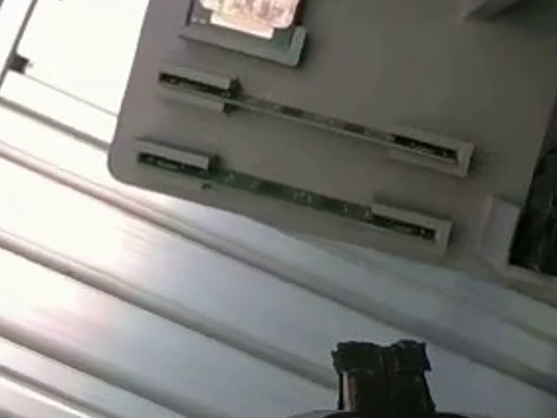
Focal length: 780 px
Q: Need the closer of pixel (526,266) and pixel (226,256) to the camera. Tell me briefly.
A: Looks like pixel (526,266).
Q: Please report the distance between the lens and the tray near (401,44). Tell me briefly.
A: Somewhere near 35.3 cm.
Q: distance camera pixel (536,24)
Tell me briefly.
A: It's about 34.8 cm away.
